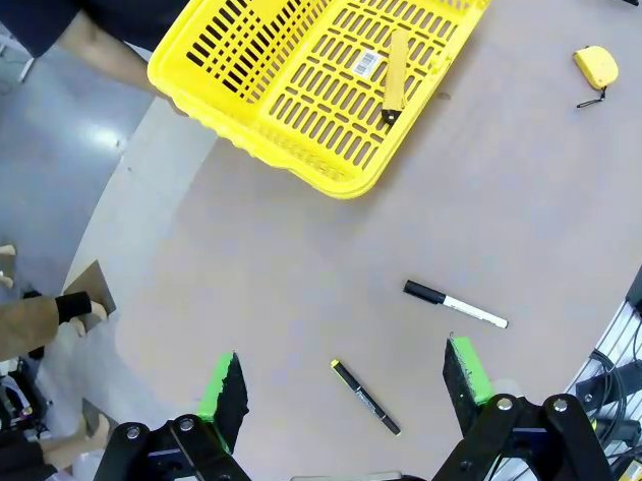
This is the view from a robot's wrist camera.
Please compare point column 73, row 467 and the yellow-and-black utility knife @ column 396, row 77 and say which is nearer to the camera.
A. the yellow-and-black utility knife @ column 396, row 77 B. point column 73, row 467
A.

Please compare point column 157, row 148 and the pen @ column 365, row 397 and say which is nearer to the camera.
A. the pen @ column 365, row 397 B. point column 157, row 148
A.

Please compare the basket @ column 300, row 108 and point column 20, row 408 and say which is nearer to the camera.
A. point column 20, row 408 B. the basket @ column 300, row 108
B.

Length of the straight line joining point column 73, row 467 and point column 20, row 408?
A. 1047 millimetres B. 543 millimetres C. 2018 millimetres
B.

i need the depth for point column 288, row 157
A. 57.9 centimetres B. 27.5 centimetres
B.

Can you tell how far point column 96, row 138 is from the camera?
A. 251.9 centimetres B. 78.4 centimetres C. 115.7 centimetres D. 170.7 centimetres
D.

